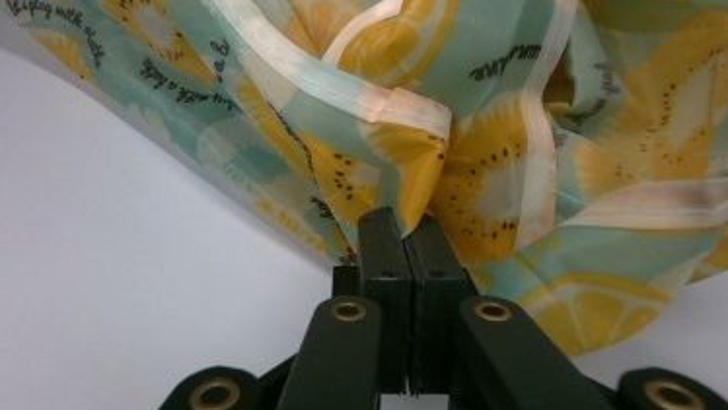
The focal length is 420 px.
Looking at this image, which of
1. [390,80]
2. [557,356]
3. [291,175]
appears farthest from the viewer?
[291,175]

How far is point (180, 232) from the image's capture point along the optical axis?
0.137 meters

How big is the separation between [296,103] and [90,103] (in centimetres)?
12.5

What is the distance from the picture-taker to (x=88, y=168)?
0.151 m

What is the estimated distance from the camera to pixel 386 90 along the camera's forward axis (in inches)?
3.42

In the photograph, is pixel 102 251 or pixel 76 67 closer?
pixel 102 251

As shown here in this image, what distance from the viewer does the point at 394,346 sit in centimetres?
7.7

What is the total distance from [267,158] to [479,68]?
61 mm

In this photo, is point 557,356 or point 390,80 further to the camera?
point 390,80

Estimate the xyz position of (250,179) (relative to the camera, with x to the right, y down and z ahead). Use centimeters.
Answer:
(-3.3, -0.7, 12.1)

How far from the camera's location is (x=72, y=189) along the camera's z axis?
14.6 cm

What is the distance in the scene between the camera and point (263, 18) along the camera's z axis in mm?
90

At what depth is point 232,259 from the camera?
132 mm

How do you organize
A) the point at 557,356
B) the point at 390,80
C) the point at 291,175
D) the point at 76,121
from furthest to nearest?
1. the point at 76,121
2. the point at 291,175
3. the point at 390,80
4. the point at 557,356

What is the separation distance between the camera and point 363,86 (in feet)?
0.285

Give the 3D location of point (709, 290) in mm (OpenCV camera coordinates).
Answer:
(107, 26, 131)

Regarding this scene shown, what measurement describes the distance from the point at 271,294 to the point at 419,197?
0.061 metres

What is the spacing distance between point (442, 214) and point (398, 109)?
0.090ft

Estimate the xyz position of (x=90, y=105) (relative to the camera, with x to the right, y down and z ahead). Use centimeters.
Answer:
(-10.9, -4.0, 16.7)

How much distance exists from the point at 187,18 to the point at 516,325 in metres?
0.096

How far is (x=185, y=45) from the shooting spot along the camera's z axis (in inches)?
4.58

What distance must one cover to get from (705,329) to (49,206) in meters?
0.212

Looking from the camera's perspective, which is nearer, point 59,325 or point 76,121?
point 59,325
